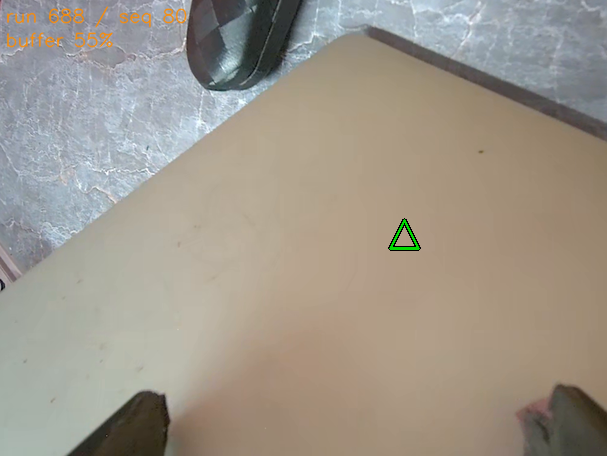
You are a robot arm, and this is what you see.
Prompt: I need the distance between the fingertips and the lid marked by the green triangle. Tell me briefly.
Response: My estimate: 2.3 inches.

